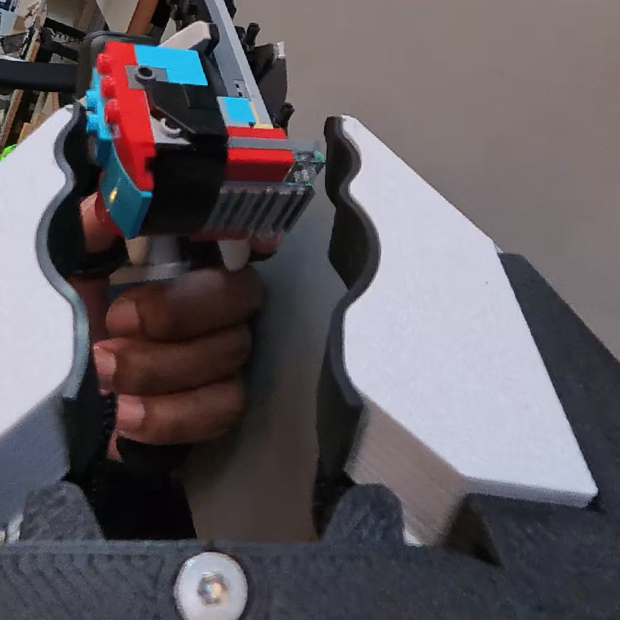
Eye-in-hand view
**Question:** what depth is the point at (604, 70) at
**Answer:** I'd estimate 15.5 cm.

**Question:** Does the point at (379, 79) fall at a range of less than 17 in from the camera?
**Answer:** Yes.

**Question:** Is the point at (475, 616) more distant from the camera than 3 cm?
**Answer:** Yes.

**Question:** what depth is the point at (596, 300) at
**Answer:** It's roughly 15.1 cm from the lens.

